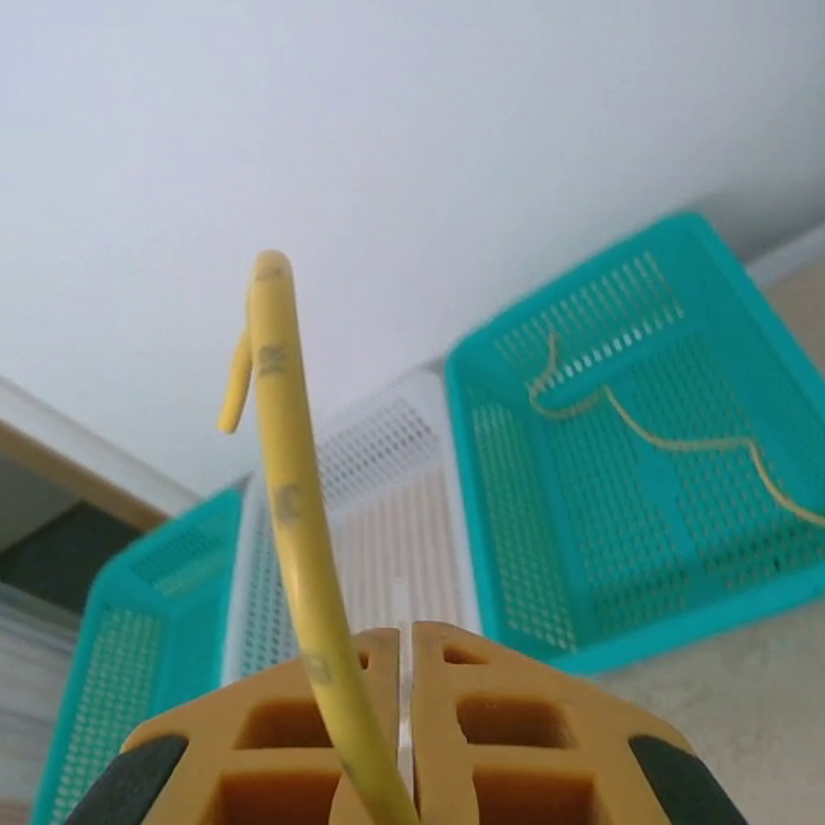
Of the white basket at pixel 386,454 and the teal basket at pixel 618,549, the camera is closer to the teal basket.
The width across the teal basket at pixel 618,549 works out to 0.262 m.
